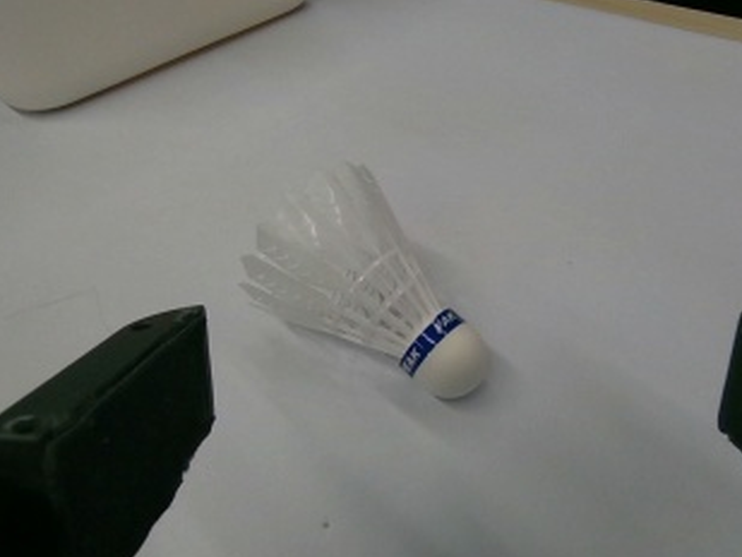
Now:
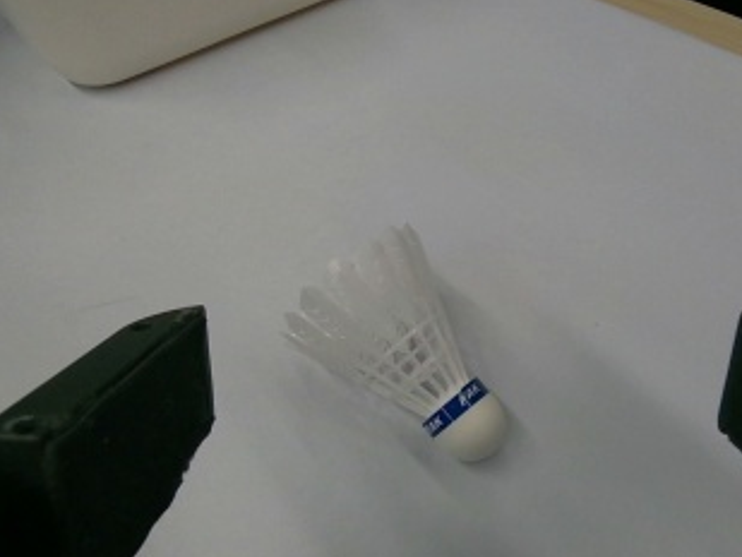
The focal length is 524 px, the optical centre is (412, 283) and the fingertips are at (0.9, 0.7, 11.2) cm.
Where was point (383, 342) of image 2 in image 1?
[347, 273]
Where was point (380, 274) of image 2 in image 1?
[337, 204]
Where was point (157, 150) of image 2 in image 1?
[106, 159]
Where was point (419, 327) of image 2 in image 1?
[384, 257]
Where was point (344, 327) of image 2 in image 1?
[304, 262]
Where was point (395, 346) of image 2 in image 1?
[361, 278]
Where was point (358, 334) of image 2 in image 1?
[320, 268]
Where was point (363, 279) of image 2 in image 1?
[320, 210]
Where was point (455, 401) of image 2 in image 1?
[430, 330]
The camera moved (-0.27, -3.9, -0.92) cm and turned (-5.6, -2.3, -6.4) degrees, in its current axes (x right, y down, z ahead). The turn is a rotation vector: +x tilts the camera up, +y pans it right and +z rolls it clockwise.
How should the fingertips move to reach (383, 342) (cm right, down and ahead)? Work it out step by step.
Match in image 1: (347, 273)
Lens distortion: small
Without the rotation = (347, 273) rotated by (5.6, 2.3, 6.4) degrees = (372, 216)
Disparity in y = 216 - 342 = -126 px
Pixels from centre = 216 - 283 = -67 px
Depth = (focal length · move down - pixels from centre · move ahead) / disparity = (524 · (-3.9) - (-67) · (-0.92)) / (-126) = (-2043.6 - 61.64) / (-126) = -2105.24 / (-126) = 16.7 cm
Right of the camera = (x - centre x) · depth / focal length = (383 - 412) · 16.7 / 524 = -0.9 cm
Down from the camera = (y - centre y) · depth / focal length = (342 - 283) · 16.7 / 524 = 1.9 cm
From the fingertips = (right, down, depth) - fingertips = (-0.9, 1.9, 16.7) - (0.9, 0.7, 11.2) = (-1.8, 1.2, 5.5) cm
Between the fingers? no
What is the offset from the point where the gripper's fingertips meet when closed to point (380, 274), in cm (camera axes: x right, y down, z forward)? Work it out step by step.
Match in image 1: (337, 204)
Lens distortion: small
Without the rotation = (337, 204) rotated by (5.6, 2.3, 6.4) degrees = (369, 144)
Disparity in y = 144 - 274 = -130 px
Pixels from centre = 144 - 283 = -139 px
Depth = (focal length · move down - pixels from centre · move ahead) / disparity = (524 · (-3.9) - (-139) · (-0.92)) / (-130) = (-2043.6 - 127.88) / (-130) = -2171.48 / (-130) = 16.7 cm
Right of the camera = (x - centre x) · depth / focal length = (380 - 412) · 16.7 / 524 = -1.0 cm
Down from the camera = (y - centre y) · depth / focal length = (274 - 283) · 16.7 / 524 = -0.3 cm
From the fingertips = (right, down, depth) - fingertips = (-1.0, -0.3, 16.7) - (0.9, 0.7, 11.2) = (-1.9, -1.0, 5.5) cm
Between the fingers? no
